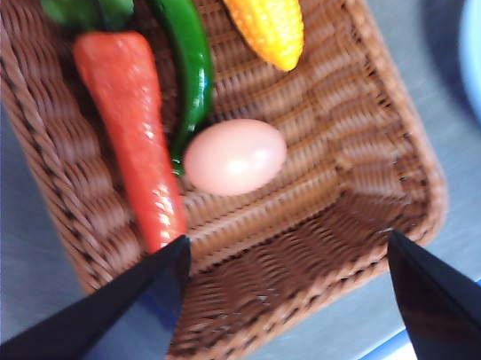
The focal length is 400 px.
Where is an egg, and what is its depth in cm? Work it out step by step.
Position in the image: (237, 155)
Endpoints: (186, 173), (284, 140)
Size in pixels = √((284 − 186)² + (173 − 140)²) = 103 px
True size ≈ 5.9 cm
Distance = focal length × true size / size in pixels = 400 × 5.9 / 103 = 22.9 cm
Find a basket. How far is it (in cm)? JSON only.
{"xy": [279, 249], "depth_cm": 25.3}
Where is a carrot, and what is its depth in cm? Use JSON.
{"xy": [115, 62], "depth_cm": 21.1}
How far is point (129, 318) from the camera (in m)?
0.085
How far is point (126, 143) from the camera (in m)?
0.215
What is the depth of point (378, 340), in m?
0.286
